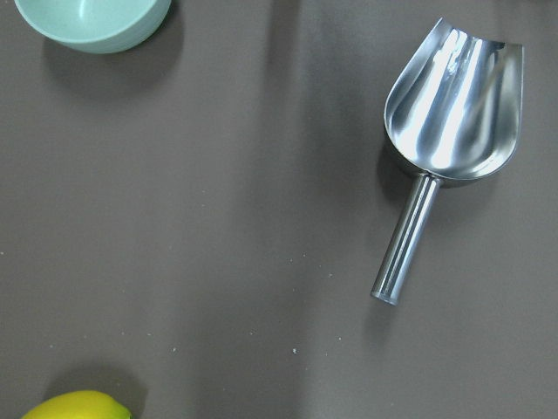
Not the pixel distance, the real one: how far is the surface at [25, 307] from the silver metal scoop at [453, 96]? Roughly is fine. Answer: I'd say 39 centimetres.
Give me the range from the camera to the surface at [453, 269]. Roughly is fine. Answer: 32 centimetres.
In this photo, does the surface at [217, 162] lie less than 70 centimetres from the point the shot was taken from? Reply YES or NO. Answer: YES
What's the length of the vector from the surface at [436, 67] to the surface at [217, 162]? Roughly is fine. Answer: It comes to 19 centimetres.
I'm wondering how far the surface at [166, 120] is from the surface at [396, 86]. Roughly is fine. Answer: 20 centimetres
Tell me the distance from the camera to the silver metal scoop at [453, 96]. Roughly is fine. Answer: Estimated at 31 centimetres.
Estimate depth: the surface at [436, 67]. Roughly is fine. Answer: Looks like 32 centimetres.
